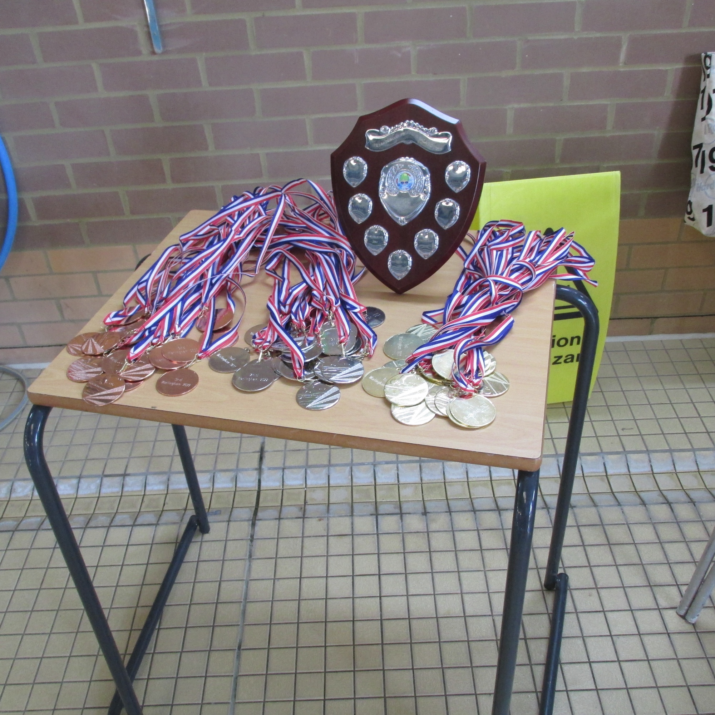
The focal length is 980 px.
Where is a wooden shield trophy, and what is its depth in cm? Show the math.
Position in the image: (406, 191)
Edges: (399, 292), (413, 99)
Span in pixels = √((413 - 399)² + (292 - 99)²) = 194 px
True span ≈ 25.9 cm
Distance from the camera = focal length · true span / span in pixels = 980 · 25.9 / 194 = 130.8 cm
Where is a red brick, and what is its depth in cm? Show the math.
Position in the image: (306, 30)
Edges: (256, 32), (356, 28)
Span in pixels = √((356 - 256)² + (32 - 28)²) = 100 px
True span ≈ 19.2 cm
Distance from the camera = focal length · true span / span in pixels = 980 · 19.2 / 100 = 188.2 cm
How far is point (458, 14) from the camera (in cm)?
185.2
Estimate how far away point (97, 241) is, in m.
2.19
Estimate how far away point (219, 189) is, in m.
2.10
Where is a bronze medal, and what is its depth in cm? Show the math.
Position in the image: (103, 389)
Edges: (82, 397), (123, 383)
Span in pixels = √((123 - 82)² + (397 - 383)²) = 43 px
True span ≈ 5.4 cm
Distance from the camera = focal length · true span / span in pixels = 980 · 5.4 / 43 = 123.1 cm
